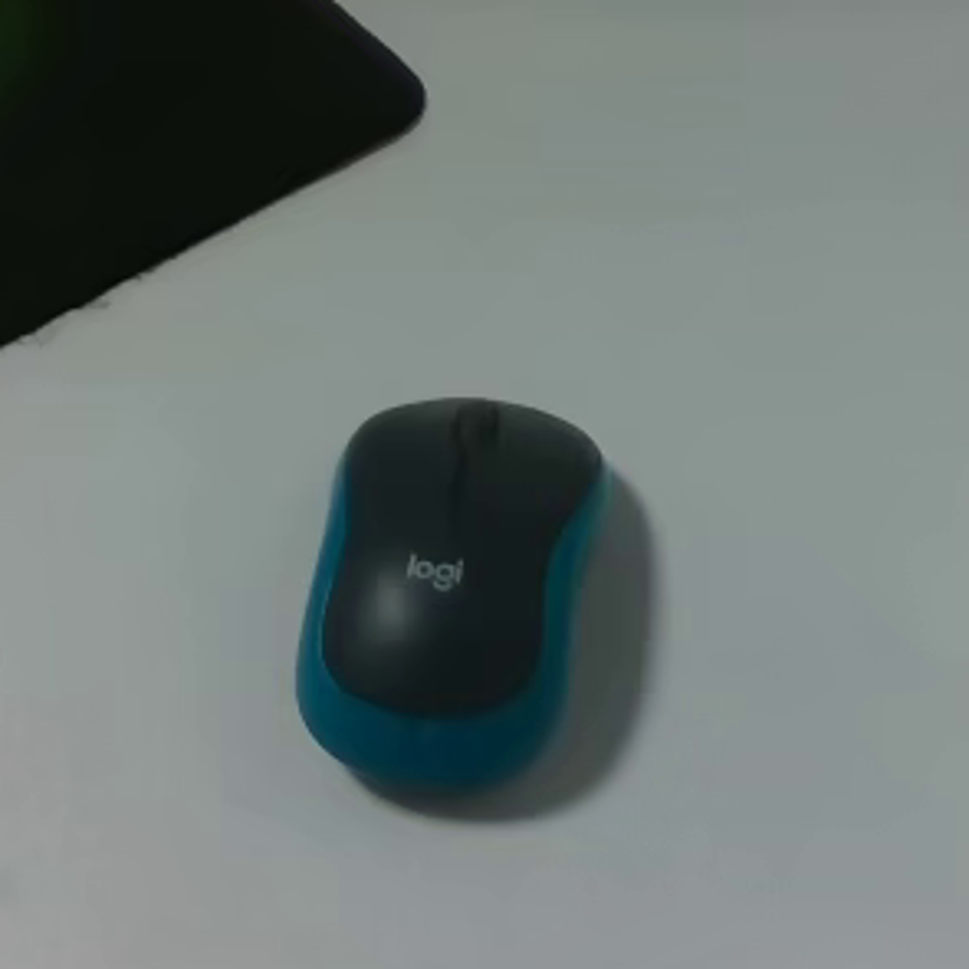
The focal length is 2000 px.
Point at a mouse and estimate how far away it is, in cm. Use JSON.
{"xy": [464, 497], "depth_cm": 40.3}
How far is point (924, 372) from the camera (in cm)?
47.5
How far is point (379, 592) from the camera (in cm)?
38.8
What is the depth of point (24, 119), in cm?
52.7
